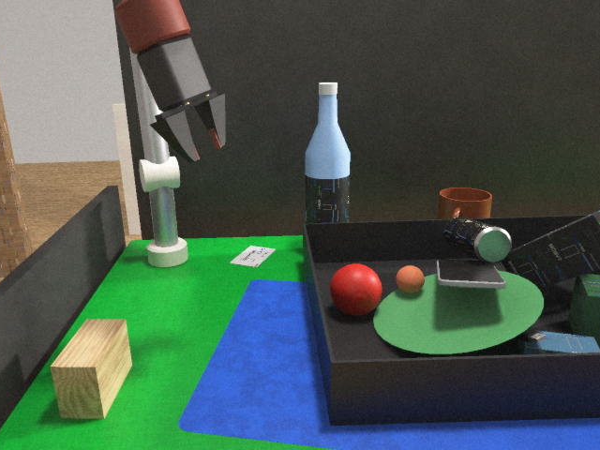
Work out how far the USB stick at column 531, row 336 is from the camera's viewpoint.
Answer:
24.0 inches
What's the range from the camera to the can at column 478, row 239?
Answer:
28.8 inches
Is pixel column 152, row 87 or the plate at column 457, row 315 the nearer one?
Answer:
Pixel column 152, row 87
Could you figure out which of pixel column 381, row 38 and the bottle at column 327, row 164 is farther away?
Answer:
Pixel column 381, row 38
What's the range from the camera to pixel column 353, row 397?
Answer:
20.2 inches
